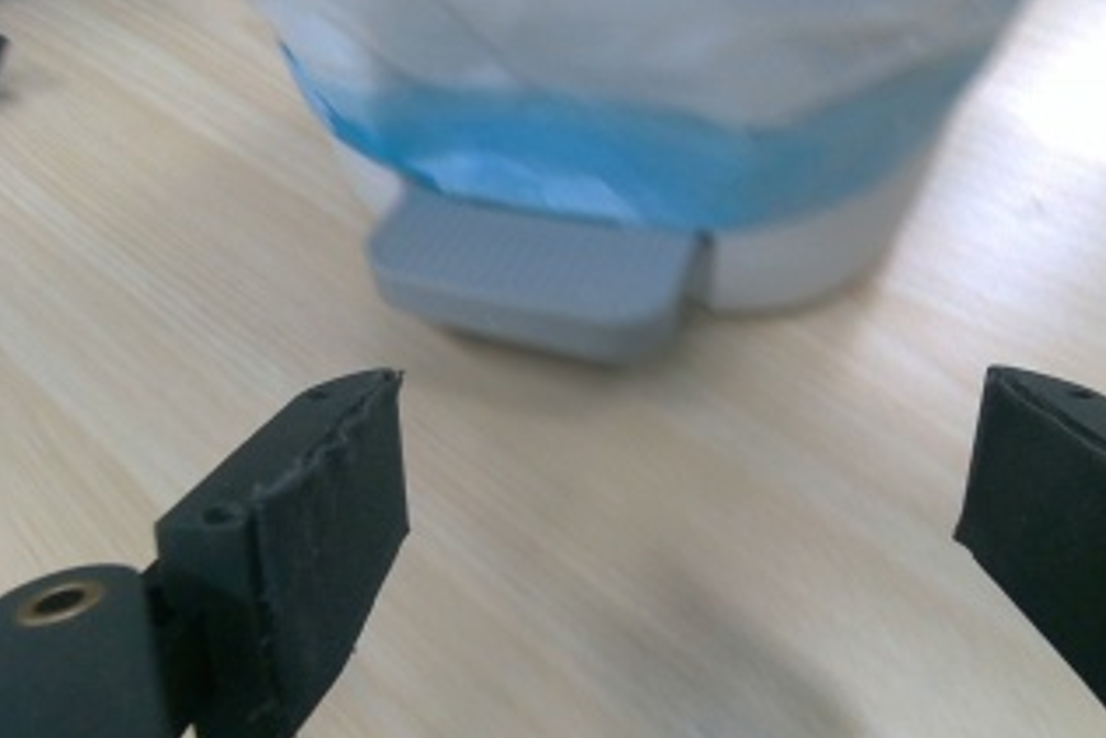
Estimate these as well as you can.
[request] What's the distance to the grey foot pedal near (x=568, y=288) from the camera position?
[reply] 15.2 centimetres
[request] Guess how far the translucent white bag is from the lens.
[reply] 14.0 centimetres
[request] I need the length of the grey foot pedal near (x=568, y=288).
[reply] 6.6 centimetres
